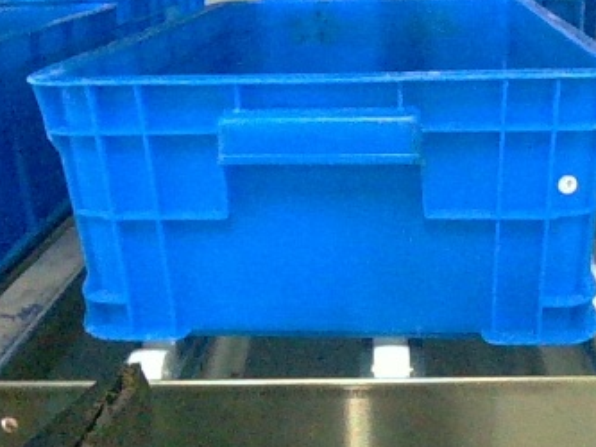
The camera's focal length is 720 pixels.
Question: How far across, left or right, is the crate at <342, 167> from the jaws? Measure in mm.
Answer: The TCP must translate sideways to align with the crate at <342, 167>, by 24mm left.

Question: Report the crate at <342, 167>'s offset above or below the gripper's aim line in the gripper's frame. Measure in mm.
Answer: The up/down move of the end effector in its own frame that lines it up with the crate at <342, 167> is 98mm down.

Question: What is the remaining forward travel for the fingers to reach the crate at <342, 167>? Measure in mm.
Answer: The forward distance from the fingertips along the approach axis to the crate at <342, 167> is 266mm.

